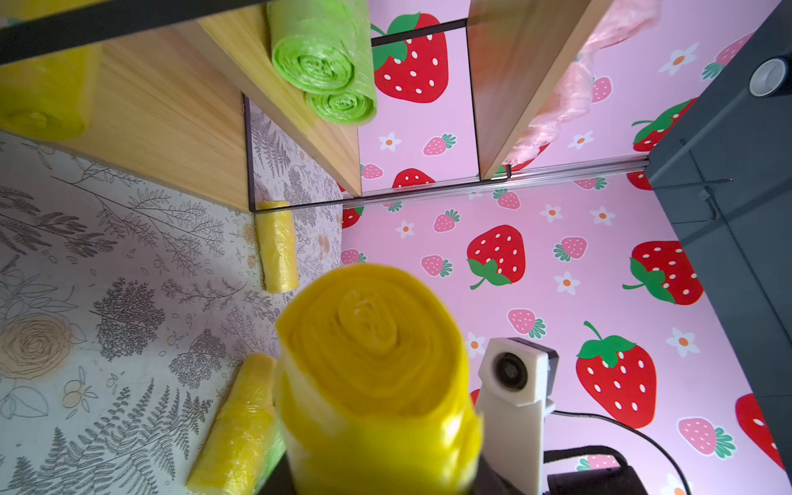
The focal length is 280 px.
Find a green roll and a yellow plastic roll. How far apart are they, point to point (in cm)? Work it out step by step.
Green roll: pixel (320, 31), depth ≈ 14.9 cm
Yellow plastic roll: pixel (276, 236), depth ≈ 41.1 cm
Difference across the image ≈ 15.3 cm
Depth difference = 41.1 − 14.9 = 26.2 cm
Straight-line distance = √(difference across the image² + depth difference²) = √(15.3² + 26.2²) = 30.3 cm
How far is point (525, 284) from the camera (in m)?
0.76
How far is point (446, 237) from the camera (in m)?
0.85
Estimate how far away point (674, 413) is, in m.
0.61
